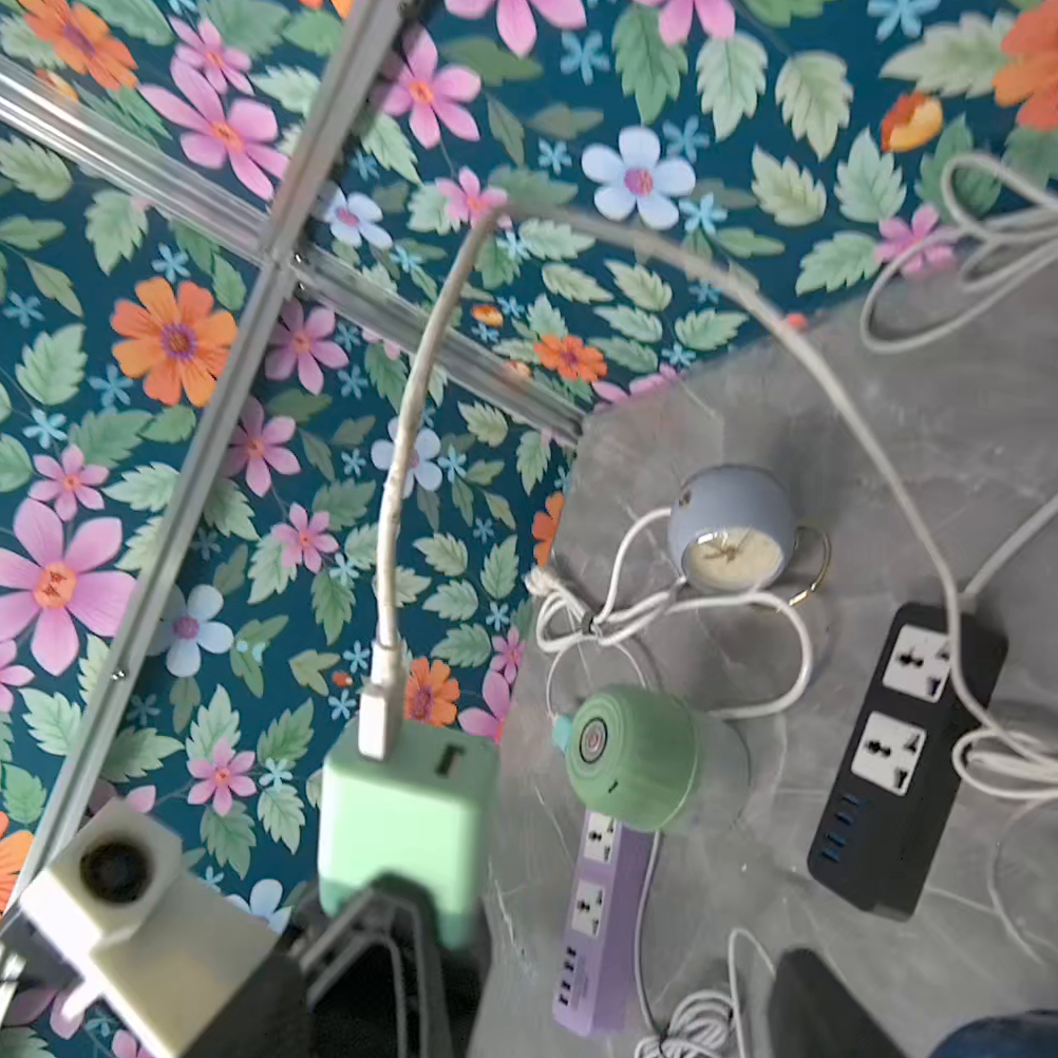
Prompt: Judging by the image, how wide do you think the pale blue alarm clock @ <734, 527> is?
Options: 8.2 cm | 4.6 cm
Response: 8.2 cm

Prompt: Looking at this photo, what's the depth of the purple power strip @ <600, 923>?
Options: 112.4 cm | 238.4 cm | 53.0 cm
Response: 53.0 cm

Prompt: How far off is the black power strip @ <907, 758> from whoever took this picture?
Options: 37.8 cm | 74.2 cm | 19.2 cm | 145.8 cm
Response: 37.8 cm

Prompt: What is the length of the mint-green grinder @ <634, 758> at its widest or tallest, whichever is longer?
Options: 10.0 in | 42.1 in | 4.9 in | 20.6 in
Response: 4.9 in

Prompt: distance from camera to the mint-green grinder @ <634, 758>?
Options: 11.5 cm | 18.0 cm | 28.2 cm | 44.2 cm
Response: 44.2 cm

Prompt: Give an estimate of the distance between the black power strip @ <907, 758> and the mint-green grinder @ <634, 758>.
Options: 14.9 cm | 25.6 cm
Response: 14.9 cm

